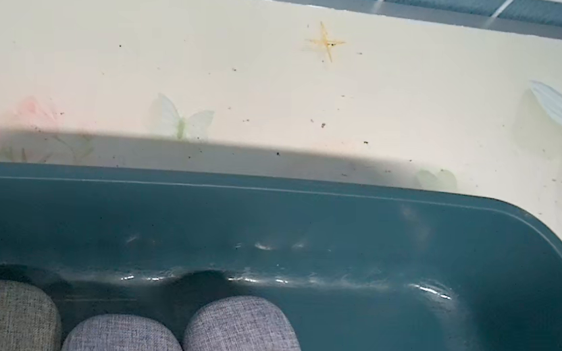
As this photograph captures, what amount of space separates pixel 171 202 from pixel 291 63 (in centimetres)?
19.0

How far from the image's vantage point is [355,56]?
15.81 inches

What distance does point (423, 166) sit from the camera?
37.6 centimetres

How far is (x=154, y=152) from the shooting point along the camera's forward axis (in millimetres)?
290

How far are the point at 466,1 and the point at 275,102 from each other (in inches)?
9.59

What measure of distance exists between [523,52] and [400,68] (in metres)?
0.132

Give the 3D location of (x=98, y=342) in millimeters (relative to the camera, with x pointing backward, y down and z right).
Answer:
(-183, 69, -81)

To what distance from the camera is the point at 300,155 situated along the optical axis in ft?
1.100

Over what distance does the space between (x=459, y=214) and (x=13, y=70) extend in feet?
0.895

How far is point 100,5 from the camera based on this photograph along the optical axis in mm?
328

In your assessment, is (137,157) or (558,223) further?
(558,223)

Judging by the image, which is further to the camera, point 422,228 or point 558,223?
point 558,223

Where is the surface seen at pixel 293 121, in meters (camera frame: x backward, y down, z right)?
(-0.348, -0.033, 0.005)

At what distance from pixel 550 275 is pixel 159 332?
0.680 ft

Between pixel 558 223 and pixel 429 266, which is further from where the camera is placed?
pixel 558 223

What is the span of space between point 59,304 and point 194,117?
5.92 inches

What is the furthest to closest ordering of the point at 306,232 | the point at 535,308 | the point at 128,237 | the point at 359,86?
the point at 359,86
the point at 535,308
the point at 306,232
the point at 128,237

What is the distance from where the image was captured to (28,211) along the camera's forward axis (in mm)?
190

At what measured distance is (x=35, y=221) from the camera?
0.644 ft

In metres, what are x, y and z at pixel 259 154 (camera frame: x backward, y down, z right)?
(-0.322, -0.012, -0.017)

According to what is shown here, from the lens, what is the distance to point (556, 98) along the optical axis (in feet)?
1.548

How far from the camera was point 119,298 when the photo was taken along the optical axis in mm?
232

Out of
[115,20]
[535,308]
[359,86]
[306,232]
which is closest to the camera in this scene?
[306,232]
